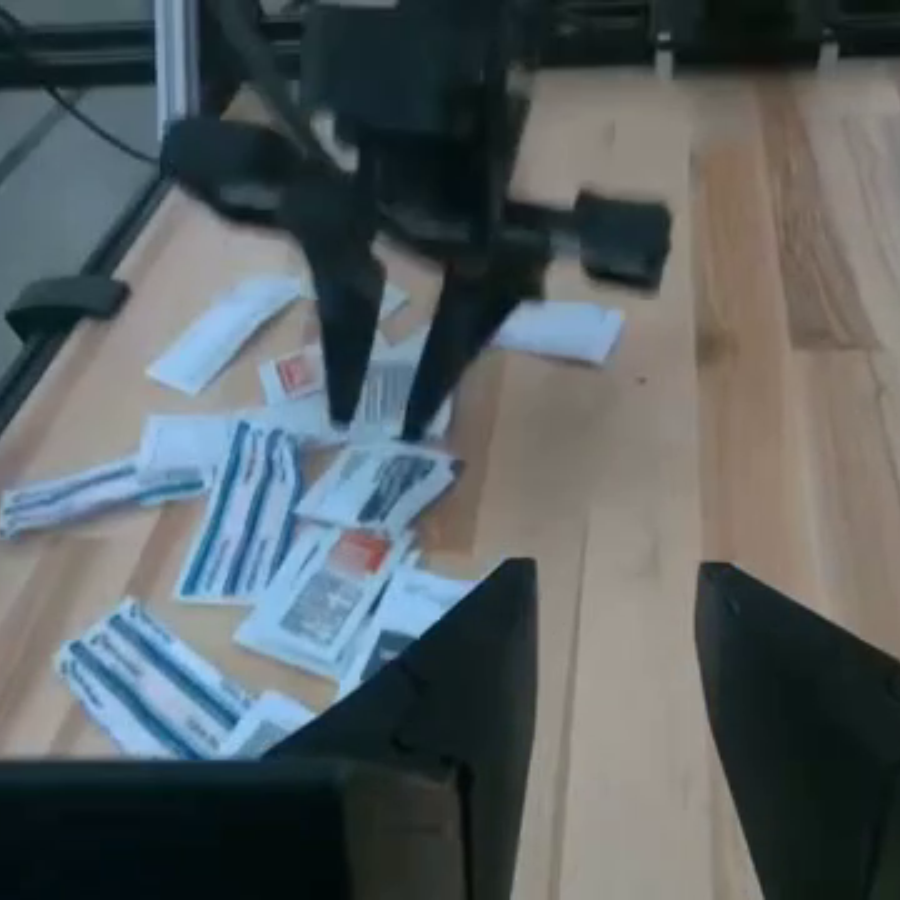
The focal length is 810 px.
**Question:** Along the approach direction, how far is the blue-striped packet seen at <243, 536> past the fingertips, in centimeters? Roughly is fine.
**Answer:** Close to 20 centimeters.

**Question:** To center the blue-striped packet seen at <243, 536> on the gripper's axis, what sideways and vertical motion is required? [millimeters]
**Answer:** To center the blue-striped packet seen at <243, 536> on the tool axis, the gripper moves 129 millimeters left and 90 millimeters down.

